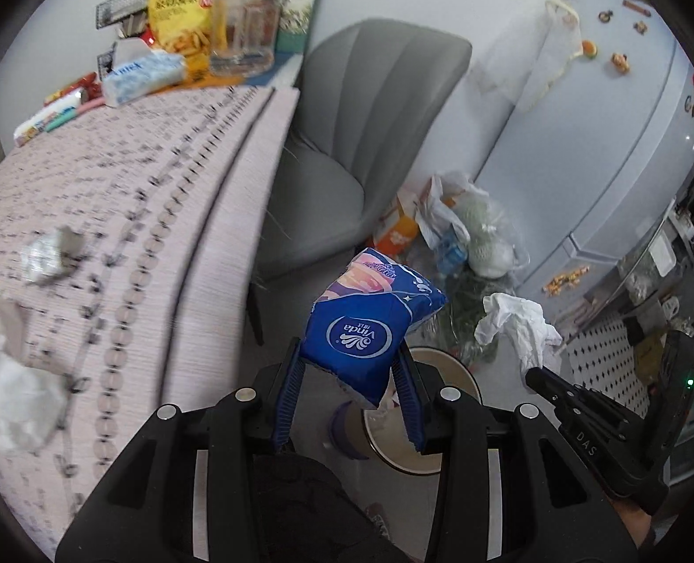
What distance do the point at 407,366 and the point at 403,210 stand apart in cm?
90.3

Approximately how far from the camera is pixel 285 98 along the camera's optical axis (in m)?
0.29

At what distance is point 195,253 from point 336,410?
0.77 m

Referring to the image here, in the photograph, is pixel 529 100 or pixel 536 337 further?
pixel 529 100

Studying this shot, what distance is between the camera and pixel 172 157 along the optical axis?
18.1 cm

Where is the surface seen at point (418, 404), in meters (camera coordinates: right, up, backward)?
(0.022, -0.039, -0.077)

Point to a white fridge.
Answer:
[603,139]

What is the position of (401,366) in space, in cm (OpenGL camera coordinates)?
(2.1, -3.2, -9.9)

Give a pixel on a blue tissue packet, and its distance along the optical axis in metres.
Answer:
[369, 328], 0.108 metres

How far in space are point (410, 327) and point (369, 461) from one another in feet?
2.68

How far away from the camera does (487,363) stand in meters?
0.85

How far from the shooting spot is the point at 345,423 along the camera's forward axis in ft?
2.05

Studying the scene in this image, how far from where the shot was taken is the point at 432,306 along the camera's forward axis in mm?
127

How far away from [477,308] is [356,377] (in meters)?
0.79

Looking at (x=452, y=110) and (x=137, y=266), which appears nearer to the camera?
(x=137, y=266)

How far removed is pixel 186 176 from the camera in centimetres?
17.0

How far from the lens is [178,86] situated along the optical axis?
0.966 ft

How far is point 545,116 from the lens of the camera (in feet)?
1.84
